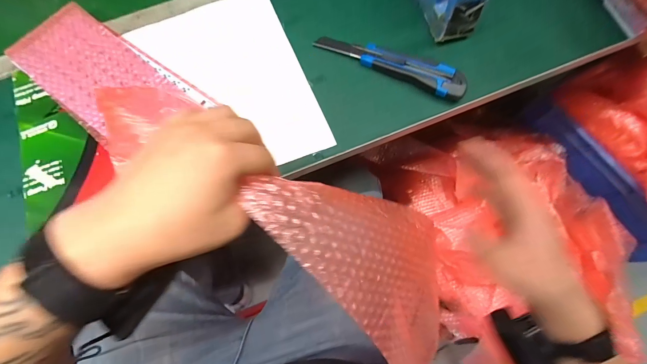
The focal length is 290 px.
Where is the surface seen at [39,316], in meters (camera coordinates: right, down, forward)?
(-0.152, 0.072, 0.154)

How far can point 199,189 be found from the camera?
7.10 inches

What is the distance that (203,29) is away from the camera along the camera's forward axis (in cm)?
44.1

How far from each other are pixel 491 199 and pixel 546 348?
72.8 centimetres

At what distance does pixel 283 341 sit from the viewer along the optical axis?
15.54 inches

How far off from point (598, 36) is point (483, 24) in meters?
0.176

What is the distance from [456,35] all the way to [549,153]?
2.066ft

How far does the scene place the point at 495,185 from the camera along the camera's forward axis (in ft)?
2.929

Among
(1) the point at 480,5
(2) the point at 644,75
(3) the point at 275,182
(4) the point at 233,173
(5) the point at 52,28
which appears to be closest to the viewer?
(4) the point at 233,173

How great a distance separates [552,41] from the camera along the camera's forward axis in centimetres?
47.1

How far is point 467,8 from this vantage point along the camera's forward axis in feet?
1.180

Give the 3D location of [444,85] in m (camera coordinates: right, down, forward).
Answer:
(0.155, -0.124, 0.369)

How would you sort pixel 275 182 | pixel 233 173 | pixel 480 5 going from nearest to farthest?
pixel 233 173 < pixel 275 182 < pixel 480 5

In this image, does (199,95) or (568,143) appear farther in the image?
(568,143)

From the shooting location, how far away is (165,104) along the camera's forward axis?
311 mm

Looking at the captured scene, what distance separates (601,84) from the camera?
0.711 meters

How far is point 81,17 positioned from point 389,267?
22.11 inches

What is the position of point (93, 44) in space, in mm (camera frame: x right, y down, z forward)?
(-340, -204, 428)

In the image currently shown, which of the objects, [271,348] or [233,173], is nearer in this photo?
[233,173]

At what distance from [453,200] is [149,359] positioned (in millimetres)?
744

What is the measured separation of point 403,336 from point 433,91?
29.6 cm

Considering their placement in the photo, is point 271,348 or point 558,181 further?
point 558,181

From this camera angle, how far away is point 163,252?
17.7cm
